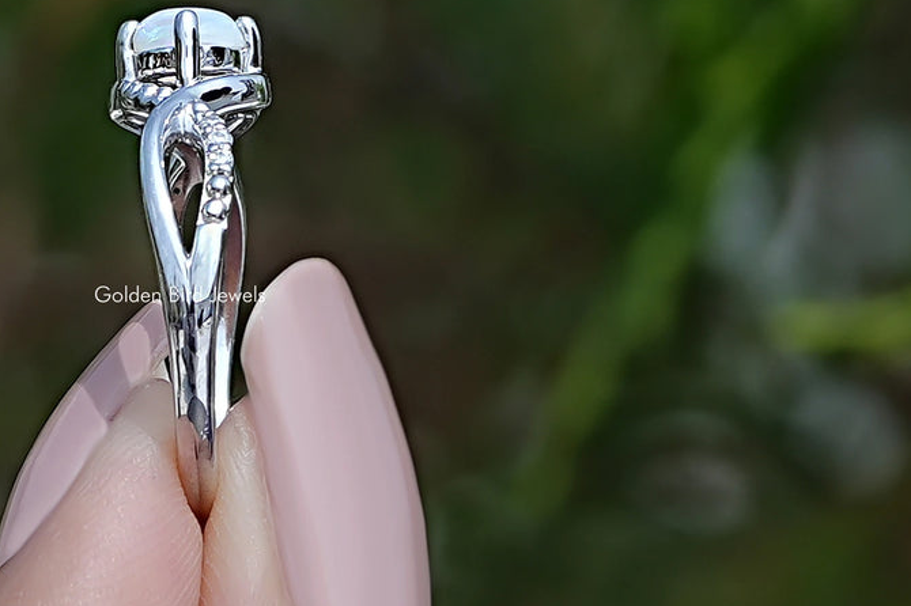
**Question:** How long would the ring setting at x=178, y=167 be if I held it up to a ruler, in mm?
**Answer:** approximately 24 mm

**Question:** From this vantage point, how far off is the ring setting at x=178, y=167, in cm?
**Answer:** approximately 12.3 cm

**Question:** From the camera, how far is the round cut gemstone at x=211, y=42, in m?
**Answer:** approximately 0.121 m

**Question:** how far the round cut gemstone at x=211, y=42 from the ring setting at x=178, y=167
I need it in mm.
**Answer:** approximately 7 mm

